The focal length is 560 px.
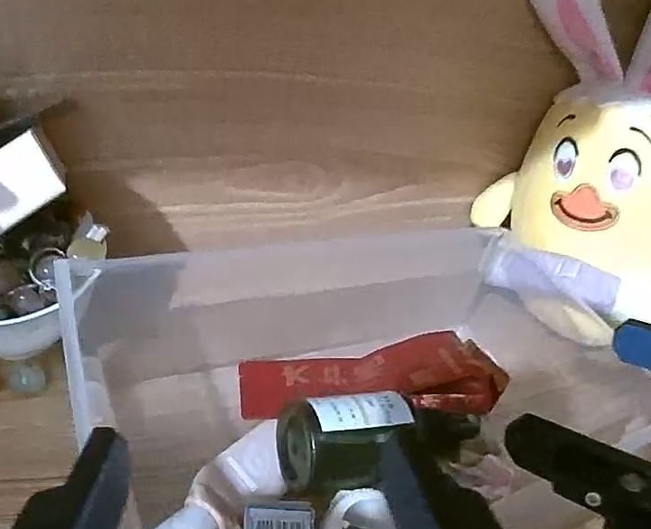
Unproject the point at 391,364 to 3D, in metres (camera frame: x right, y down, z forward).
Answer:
(0.035, 0.051, 0.284)

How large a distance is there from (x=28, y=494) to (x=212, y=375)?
11.7 cm

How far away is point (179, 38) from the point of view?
0.283 m

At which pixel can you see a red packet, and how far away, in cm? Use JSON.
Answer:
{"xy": [367, 375], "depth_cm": 28.2}

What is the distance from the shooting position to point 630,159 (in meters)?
0.307

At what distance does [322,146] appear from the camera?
35.8cm

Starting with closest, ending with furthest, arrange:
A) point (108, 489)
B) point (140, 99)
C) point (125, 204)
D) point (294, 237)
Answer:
point (108, 489) < point (140, 99) < point (125, 204) < point (294, 237)

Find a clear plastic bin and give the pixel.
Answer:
(277, 276)

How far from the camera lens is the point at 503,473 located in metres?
0.247

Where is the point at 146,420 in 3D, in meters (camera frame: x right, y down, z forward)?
(-0.086, 0.076, 0.255)

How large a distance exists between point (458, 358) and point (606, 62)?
0.242 meters

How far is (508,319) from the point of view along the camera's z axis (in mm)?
334

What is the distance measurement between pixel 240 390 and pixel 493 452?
0.448ft

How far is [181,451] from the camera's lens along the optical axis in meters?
0.244

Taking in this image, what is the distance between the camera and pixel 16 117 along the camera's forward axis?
267 mm

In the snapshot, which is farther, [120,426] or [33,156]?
[120,426]

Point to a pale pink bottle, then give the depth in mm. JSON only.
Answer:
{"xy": [222, 502], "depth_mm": 204}

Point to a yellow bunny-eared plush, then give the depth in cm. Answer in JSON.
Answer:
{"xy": [611, 221], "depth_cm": 31.5}

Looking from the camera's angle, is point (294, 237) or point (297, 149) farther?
point (294, 237)

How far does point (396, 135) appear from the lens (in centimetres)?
37.4

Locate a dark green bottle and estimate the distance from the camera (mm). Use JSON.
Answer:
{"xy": [349, 443], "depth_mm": 212}

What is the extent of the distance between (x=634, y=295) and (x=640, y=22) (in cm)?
25.4
